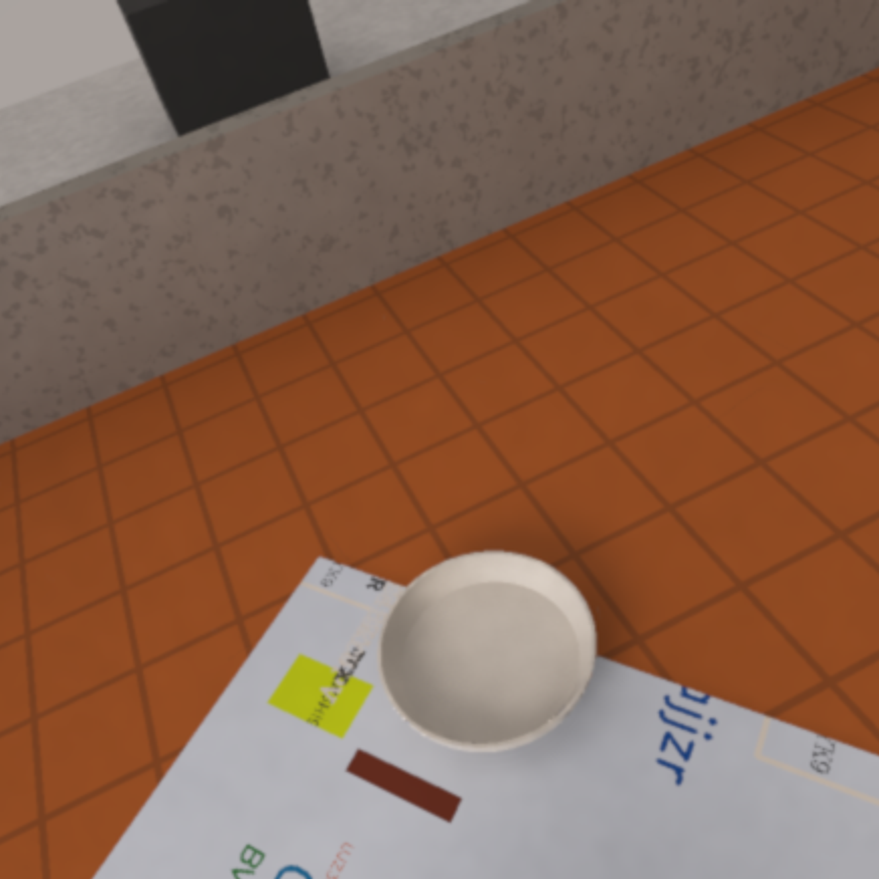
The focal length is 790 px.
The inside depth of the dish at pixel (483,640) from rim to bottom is 0.014 m.
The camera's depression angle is 44°.
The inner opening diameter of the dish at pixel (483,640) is 0.088 m.
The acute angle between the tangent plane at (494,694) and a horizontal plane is 0°.
